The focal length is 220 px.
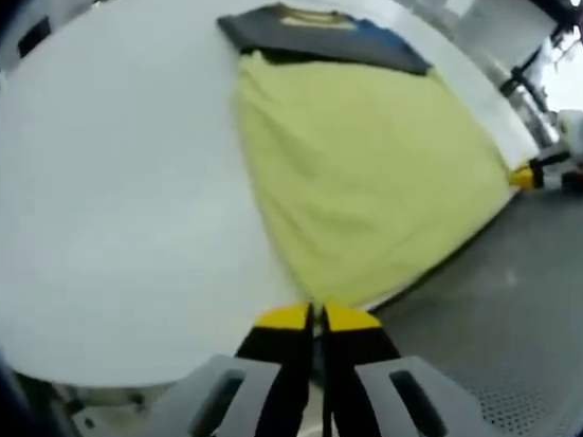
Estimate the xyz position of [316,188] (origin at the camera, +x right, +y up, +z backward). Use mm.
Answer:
(17, 20, -150)

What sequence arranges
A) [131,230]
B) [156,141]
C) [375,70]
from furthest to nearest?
[375,70]
[156,141]
[131,230]

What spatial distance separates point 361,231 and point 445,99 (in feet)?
0.963

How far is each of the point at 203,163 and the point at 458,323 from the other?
0.247m

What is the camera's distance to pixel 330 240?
0.139 metres

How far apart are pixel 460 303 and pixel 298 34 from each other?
1.204ft

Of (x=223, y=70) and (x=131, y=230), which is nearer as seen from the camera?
(x=131, y=230)

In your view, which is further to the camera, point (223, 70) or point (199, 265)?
point (223, 70)

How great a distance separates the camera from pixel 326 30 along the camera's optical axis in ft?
0.845

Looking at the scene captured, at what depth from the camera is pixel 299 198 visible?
0.477ft

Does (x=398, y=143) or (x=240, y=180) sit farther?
(x=398, y=143)

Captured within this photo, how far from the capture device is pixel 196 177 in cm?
14.1

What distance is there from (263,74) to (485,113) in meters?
0.444

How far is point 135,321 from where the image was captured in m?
0.101

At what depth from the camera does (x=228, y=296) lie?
0.390ft

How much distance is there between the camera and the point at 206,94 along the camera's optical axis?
0.169 meters

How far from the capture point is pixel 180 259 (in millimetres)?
121

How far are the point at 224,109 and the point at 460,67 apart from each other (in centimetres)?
66.2

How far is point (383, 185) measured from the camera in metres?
0.163

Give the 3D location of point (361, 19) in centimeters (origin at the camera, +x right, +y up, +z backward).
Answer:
(12.8, 40.2, -30.5)

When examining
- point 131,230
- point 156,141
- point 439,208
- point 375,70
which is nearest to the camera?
point 131,230

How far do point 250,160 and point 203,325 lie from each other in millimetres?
109

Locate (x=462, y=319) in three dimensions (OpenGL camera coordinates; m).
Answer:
(0.153, -0.095, -0.146)
